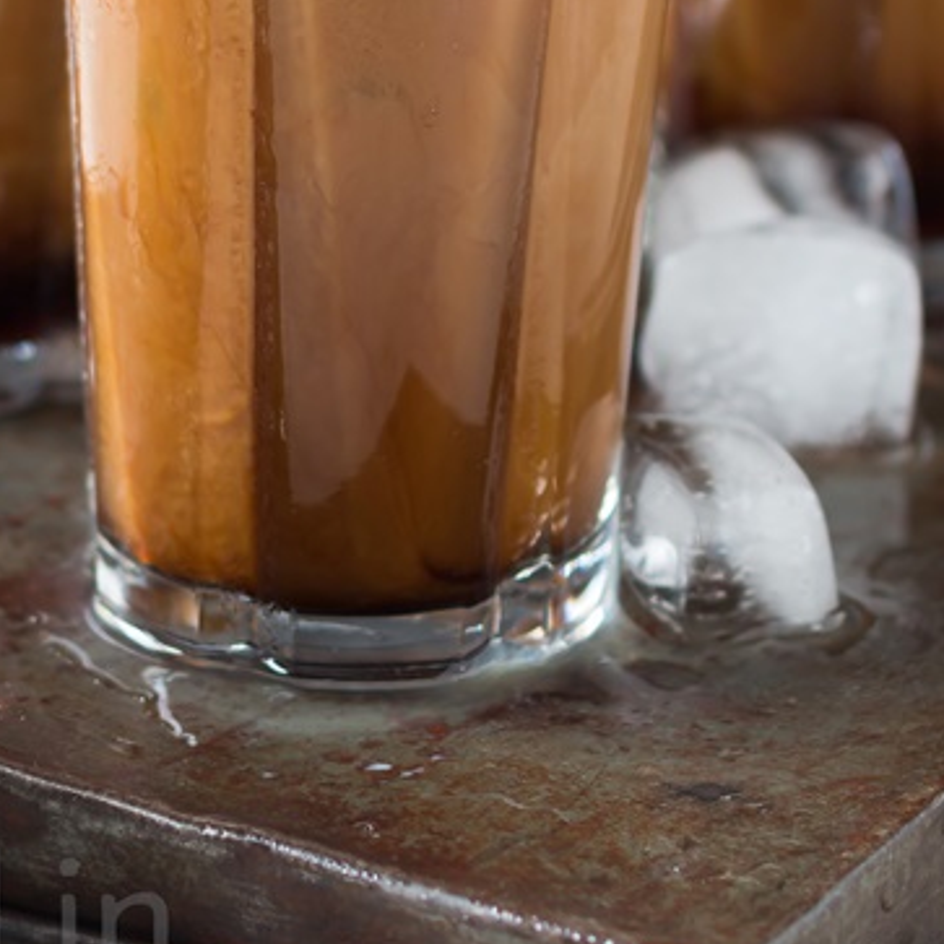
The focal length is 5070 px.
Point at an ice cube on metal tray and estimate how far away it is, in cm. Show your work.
Location: (786, 287)
Endpoints: (747, 136), (825, 443)
Apparent span = sqrt((825 - 747)^2 + (443 - 136)^2) = 317 px
Physical span: about 4.3 cm
Distance from the camera = focal length * physical span / apparent span = 5070 * 4.3 / 317 = 68.8 cm
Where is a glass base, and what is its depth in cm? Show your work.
Location: (347, 635)
Endpoints: (94, 620), (612, 609)
Apparent span = sqrt((612 - 94)^2 + (620 - 609)^2) = 518 px
Physical span: about 6.3 cm
Distance from the camera = focal length * physical span / apparent span = 5070 * 6.3 / 518 = 61.7 cm
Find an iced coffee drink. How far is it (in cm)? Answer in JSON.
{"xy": [367, 29], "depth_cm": 59.2}
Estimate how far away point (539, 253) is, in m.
0.609
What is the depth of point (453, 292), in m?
0.605
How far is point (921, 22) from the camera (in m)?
0.734
